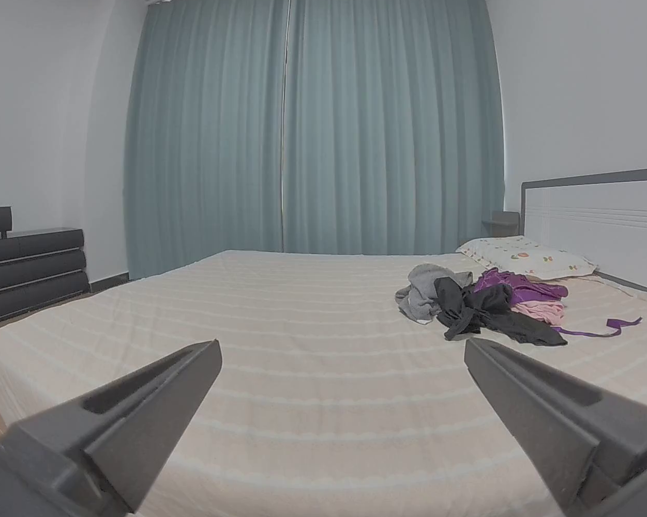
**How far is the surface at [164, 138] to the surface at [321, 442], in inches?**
The distance is about 99.5 in.

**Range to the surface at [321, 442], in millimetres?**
It's 348 mm away.

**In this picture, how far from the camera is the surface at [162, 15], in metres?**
It's 1.784 m away.

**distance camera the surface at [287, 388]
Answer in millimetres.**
It's roughly 469 mm from the lens.

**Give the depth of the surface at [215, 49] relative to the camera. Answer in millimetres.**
About 1784 mm.

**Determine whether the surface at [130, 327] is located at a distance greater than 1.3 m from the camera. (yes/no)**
no

